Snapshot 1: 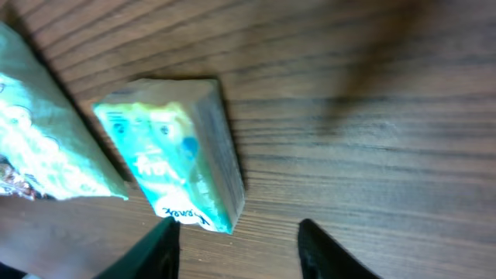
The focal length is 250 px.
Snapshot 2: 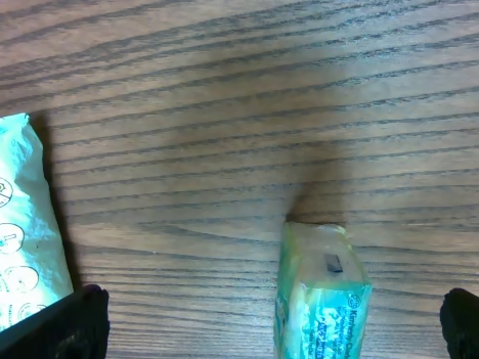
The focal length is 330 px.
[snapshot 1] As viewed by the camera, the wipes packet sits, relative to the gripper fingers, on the left.
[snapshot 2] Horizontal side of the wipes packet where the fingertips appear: left
